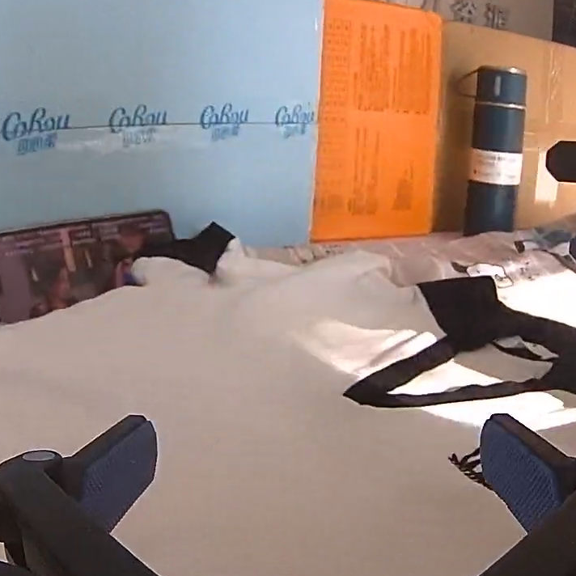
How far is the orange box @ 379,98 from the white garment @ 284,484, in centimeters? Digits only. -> 38.3
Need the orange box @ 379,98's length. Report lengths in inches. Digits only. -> 8.6
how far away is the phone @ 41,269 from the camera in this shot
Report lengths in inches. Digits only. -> 14.3
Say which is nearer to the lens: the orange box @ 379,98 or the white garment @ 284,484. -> white garment
